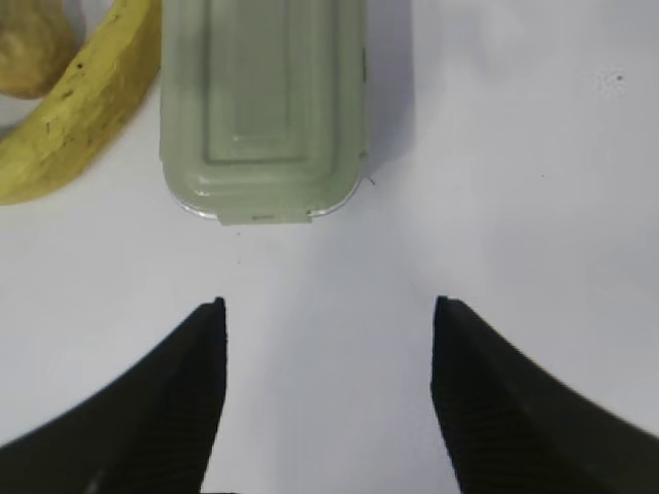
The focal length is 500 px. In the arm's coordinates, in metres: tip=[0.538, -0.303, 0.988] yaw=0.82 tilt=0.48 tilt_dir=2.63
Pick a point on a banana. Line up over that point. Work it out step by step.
Banana: pixel (108, 77)
Spot straight below the gripper: (357, 281)
Gap right in the image ≈ -0.137 m
Gap up in the image ≈ 0.116 m
Image right, in the arm's axes = (cos(yaw), sin(yaw)) = (cos(0.82), sin(0.82)) = (0.682, 0.731)
Image up, in the arm's axes = (-sin(yaw), cos(yaw)) = (-0.731, 0.682)
Move = gap right * image right + gap up * image up = -0.137 * (0.682, 0.731) + 0.116 * (-0.731, 0.682) = (-0.178, -0.021) m
New position = tip + move = (0.538, -0.303) + (-0.178, -0.021) = (0.360, -0.324) m
Distance to move = sqrt((-0.178)^2 + (-0.021)^2) = 0.179 m
Lined up before the move (within 0.02 m)? 0.179 >= 0.02, so no
